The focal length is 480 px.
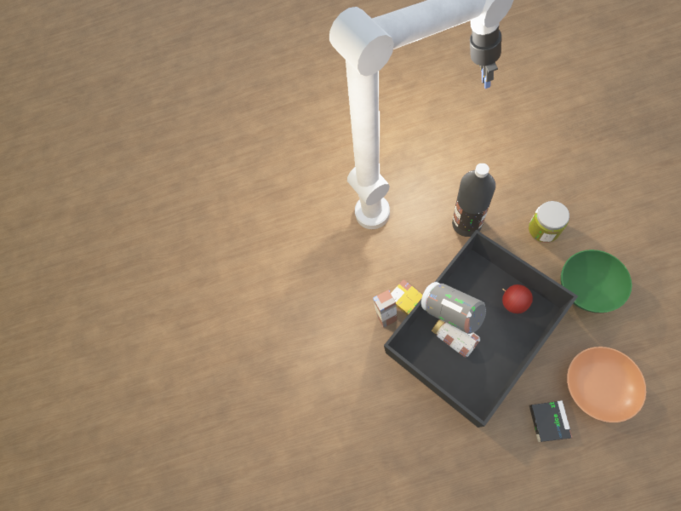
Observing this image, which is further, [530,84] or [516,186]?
[530,84]

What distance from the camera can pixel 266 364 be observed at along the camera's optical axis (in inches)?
53.59

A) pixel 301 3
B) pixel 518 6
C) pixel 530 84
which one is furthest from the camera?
pixel 301 3

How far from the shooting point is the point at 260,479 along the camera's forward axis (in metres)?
1.255

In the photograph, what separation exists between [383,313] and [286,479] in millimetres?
500

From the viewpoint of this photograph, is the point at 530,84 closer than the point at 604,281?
No

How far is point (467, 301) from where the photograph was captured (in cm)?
115.7

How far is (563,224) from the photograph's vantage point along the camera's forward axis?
129.2 cm

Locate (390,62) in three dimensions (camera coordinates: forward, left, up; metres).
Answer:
(1.686, -0.174, 0.674)

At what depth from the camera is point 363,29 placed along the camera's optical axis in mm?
824

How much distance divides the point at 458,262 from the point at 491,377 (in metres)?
0.319

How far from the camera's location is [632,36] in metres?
1.598

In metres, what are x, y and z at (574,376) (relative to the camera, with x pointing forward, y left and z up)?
(1.233, -0.598, -0.308)

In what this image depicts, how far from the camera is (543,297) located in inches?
52.22

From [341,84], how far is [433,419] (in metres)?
1.131

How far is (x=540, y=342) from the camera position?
3.888ft

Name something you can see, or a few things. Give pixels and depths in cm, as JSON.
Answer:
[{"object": "jar", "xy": [456, 338], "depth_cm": 125.4}, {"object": "bowl", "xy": [606, 384], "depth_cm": 122.7}]

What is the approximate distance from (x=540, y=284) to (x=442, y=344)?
0.305 m
